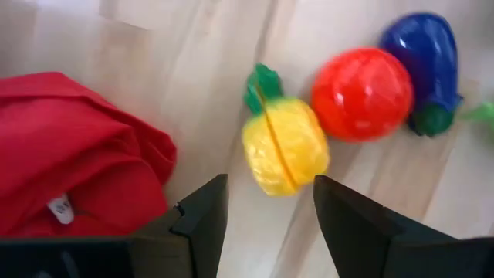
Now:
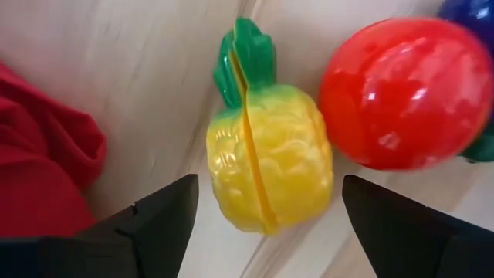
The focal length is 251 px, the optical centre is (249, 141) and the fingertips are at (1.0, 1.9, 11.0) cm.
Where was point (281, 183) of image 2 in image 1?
[297, 158]
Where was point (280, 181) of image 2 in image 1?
[296, 157]
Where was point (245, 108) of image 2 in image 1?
[266, 113]
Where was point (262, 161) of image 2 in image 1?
[282, 145]
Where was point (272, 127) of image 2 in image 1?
[285, 123]
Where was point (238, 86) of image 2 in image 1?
[260, 100]
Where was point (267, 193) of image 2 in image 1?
[288, 165]
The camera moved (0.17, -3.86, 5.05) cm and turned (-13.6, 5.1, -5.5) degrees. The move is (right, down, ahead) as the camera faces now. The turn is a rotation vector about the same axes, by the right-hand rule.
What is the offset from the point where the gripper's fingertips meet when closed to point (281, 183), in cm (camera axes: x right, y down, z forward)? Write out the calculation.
Same point in image 1: (297, 158)
Lens distortion: small
Corrected for the turn = (297, 158) rotated by (13.6, -5.1, 5.5) degrees = (276, 102)
Parallax in y = 102 - 183 = -81 px
Pixels from centre = 102 - 141 = -39 px
Depth = (focal length * move down - pixels from centre * move ahead) / parallax = (251 * (-3.86) - (-39) * 5.05) / (-81) = (-968.86 - (-196.95)) / (-81) = -771.91 / (-81) = 9.5 cm
Right of the camera = (x - centre x) * depth / focal length = (281 - 249) * 9.5 / 251 = 1.2 cm
Down from the camera = (y - centre y) * depth / focal length = (183 - 141) * 9.5 / 251 = 1.6 cm
Offset = (right, down, depth) - fingertips = (1.2, 1.6, 9.5) - (1.0, 1.9, 11.0) = (0.2, -0.3, -1.5) cm
Between the fingers? yes
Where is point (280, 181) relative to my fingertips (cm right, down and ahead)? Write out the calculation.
Same point in image 1: (296, 157)
Lens distortion: small
Corrected for the turn = (296, 157) rotated by (13.6, -5.1, 5.5) degrees = (275, 101)
Parallax in y = 101 - 181 = -80 px
Pixels from centre = 101 - 141 = -40 px
Depth = (focal length * move down - pixels from centre * move ahead) / parallax = (251 * (-3.86) - (-40) * 5.05) / (-80) = (-968.86 - (-202)) / (-80) = -766.86 / (-80) = 9.6 cm
Right of the camera = (x - centre x) * depth / focal length = (280 - 249) * 9.6 / 251 = 1.2 cm
Down from the camera = (y - centre y) * depth / focal length = (181 - 141) * 9.6 / 251 = 1.5 cm
Offset = (right, down, depth) - fingertips = (1.2, 1.5, 9.6) - (1.0, 1.9, 11.0) = (0.2, -0.4, -1.4) cm
Between the fingers? yes
